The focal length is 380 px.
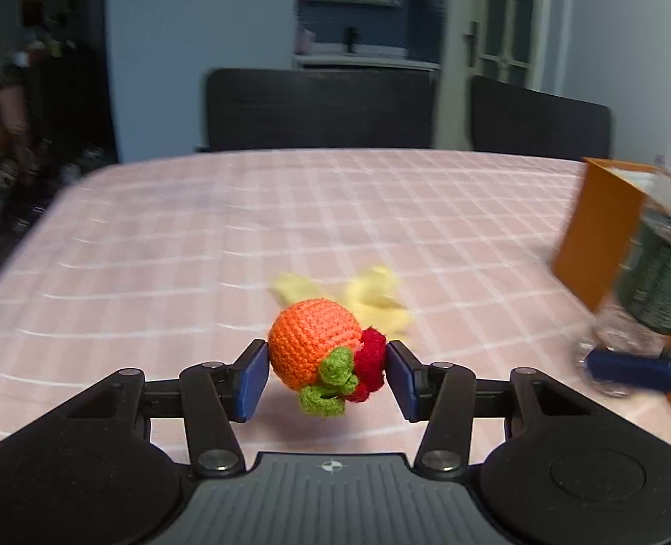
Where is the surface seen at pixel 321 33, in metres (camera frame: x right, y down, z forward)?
(-0.084, -1.486, 2.037)

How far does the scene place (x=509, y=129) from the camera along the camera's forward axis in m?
0.720

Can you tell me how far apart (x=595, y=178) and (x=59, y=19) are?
397.5cm

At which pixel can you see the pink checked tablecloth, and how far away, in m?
[277,214], 0.408 m

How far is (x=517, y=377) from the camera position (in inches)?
3.68

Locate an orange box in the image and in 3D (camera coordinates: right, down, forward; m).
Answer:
[593, 235], at (0.225, -0.031, 0.276)

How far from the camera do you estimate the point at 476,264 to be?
1.125 feet

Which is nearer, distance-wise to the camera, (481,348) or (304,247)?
(481,348)

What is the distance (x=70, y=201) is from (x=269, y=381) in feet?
1.377

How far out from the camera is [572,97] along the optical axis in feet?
3.280

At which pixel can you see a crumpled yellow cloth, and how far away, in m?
[374,298], 0.281 m

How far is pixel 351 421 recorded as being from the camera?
0.206 m

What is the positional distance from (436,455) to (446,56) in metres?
2.108

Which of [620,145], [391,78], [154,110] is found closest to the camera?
[391,78]

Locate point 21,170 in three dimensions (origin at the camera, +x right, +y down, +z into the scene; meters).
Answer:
(-2.140, -0.674, 1.865)

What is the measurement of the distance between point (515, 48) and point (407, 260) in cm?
156.9

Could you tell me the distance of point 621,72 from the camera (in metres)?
0.764

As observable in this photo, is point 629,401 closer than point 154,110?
Yes

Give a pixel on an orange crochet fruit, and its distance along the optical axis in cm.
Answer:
(314, 349), 14.4 cm

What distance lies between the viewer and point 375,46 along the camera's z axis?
2.153 m

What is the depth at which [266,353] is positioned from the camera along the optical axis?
0.469ft
